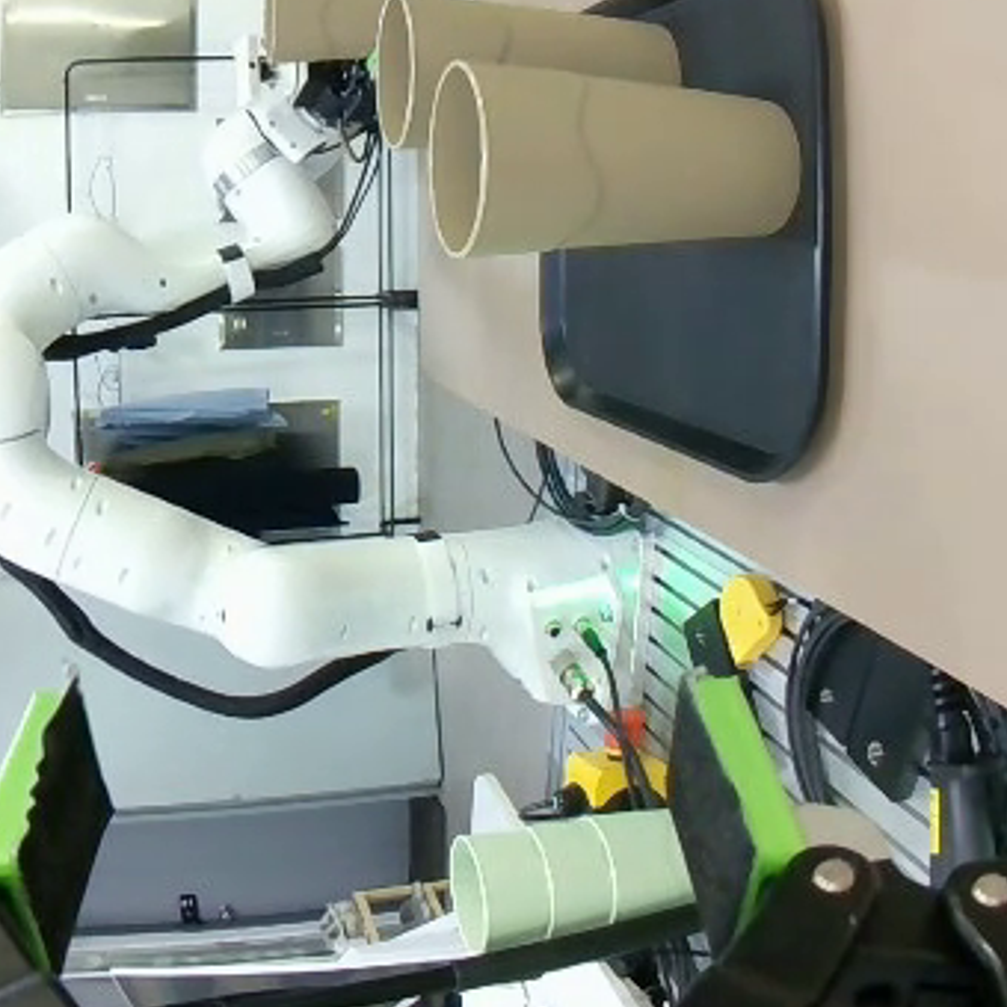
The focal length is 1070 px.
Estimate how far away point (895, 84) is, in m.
0.39
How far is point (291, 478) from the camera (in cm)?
413.9
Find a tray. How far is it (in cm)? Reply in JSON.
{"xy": [688, 342], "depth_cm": 57.6}
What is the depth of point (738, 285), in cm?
52.1
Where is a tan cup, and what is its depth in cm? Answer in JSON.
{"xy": [549, 158], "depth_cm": 42.5}
